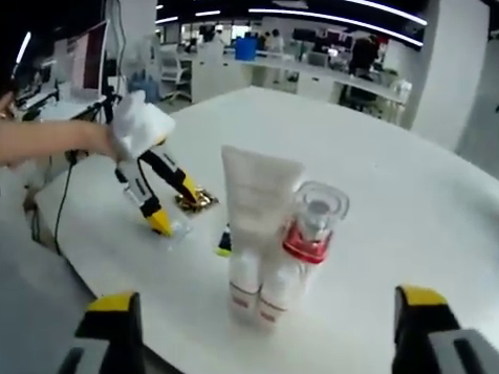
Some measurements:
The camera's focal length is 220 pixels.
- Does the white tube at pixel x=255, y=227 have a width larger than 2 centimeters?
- Yes
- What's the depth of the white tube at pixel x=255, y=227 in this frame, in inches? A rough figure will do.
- Maybe 7 inches.
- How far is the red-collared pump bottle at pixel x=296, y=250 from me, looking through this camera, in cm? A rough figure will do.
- About 17 centimeters.
